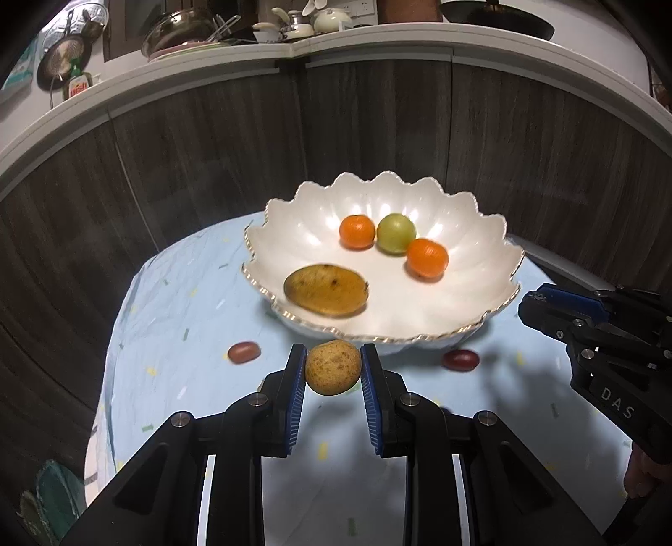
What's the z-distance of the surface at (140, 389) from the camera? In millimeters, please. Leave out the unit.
192
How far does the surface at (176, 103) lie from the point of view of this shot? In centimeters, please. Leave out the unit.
32.2
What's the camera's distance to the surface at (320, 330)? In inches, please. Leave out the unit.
6.7
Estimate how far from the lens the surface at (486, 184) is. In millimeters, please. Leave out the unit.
393
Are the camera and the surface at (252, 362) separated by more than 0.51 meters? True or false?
False.
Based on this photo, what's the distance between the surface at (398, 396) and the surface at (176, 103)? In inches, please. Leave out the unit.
21.4
